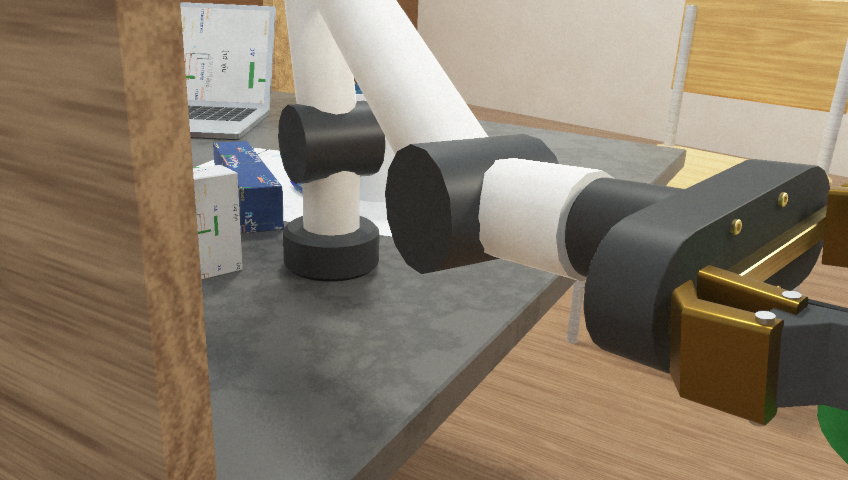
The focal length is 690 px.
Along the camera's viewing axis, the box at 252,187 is twenty-five inches out.
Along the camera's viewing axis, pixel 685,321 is seven inches out.
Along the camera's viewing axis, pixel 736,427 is fifty-seven inches out.
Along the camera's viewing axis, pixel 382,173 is thirty inches out.
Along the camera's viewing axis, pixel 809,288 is eighty-five inches out.
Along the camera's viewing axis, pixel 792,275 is ten inches out.
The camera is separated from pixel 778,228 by ten inches.
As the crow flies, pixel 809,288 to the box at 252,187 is eighty-one inches.
